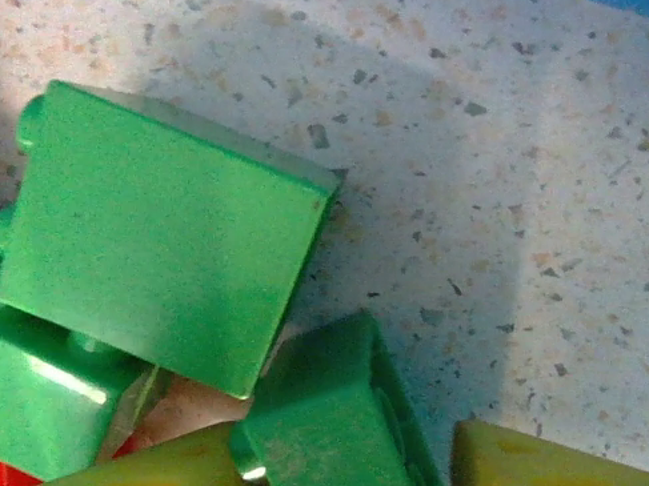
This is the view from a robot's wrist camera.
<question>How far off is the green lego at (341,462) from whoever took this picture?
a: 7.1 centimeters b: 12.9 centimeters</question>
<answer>a</answer>
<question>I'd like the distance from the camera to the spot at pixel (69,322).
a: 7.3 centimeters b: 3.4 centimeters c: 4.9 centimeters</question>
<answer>a</answer>
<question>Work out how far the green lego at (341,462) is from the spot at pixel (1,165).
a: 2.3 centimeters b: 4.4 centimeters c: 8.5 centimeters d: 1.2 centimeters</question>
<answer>c</answer>
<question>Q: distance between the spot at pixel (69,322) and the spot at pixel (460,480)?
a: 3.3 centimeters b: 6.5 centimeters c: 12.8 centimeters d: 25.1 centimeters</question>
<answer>b</answer>
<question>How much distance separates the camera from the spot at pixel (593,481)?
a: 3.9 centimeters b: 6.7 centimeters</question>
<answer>b</answer>
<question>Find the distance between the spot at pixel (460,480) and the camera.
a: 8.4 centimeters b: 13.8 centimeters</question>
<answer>a</answer>
